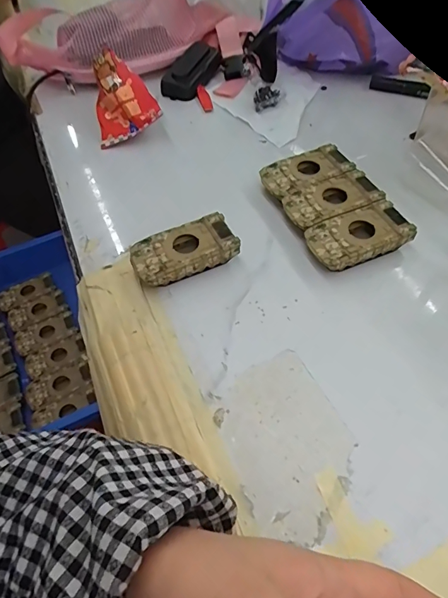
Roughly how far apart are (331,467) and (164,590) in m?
0.171

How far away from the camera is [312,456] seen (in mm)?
297

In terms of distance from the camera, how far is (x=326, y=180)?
1.427ft

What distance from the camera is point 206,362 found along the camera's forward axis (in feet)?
1.121

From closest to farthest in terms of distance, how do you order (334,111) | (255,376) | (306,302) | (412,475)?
(412,475)
(255,376)
(306,302)
(334,111)

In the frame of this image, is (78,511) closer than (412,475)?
Yes

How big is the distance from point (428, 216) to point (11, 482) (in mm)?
420

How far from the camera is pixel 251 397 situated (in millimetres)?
324

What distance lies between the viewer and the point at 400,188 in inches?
17.95

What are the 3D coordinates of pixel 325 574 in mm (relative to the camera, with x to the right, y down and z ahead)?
(42, 114, 173)

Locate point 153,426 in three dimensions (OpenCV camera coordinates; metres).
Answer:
(-0.052, 0.094, 0.307)

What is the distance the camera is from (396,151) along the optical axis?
49.9 cm

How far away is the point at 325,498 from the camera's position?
0.920 ft

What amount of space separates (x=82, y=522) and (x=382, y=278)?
1.043ft

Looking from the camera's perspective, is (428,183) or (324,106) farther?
(324,106)

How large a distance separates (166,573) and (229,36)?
66.3 cm

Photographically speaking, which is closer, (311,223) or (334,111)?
(311,223)

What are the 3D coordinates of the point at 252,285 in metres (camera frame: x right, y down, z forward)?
(0.027, -0.013, 0.389)

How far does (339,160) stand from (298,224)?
10.4 cm

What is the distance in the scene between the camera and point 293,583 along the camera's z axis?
0.163 m

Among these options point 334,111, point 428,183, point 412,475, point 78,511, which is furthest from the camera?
point 334,111

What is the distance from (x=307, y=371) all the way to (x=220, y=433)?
0.086 meters

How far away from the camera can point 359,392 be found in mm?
327
